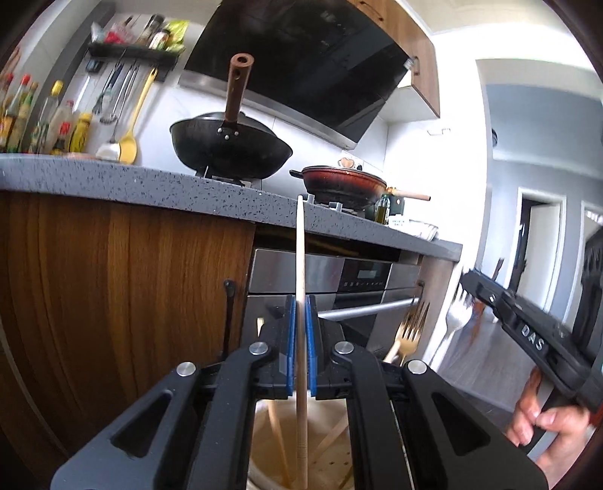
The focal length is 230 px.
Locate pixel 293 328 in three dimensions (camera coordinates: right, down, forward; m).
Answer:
(-0.002, 0.033, 0.092)

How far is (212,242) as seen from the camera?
31.5 cm

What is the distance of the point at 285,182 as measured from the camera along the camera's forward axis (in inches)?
39.68

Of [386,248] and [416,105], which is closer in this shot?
[386,248]

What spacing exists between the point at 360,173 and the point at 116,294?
72.1 cm

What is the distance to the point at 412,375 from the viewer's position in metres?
0.061

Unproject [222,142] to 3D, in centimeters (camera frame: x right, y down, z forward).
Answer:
(-16.9, -23.3, 46.0)

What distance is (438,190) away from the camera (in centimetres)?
105.4

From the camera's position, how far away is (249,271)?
36.0cm

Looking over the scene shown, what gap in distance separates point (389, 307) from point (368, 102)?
0.945 metres

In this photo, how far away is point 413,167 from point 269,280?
3.936ft

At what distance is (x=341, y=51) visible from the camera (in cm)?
69.9

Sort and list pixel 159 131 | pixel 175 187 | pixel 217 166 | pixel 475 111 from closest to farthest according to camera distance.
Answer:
pixel 175 187
pixel 217 166
pixel 159 131
pixel 475 111

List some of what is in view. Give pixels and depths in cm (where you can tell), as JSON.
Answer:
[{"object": "cream ceramic utensil pot", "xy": [264, 452]}, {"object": "long pale wooden chopstick", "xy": [300, 264], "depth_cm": 14.7}, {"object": "gold fork", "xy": [409, 332], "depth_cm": 21.4}, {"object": "wooden cabinet doors", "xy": [124, 294], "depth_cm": 25.0}]

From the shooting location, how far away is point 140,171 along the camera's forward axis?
215 mm

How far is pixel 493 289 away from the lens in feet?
0.450

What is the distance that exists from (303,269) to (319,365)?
7.8cm

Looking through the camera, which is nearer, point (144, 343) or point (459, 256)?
point (144, 343)
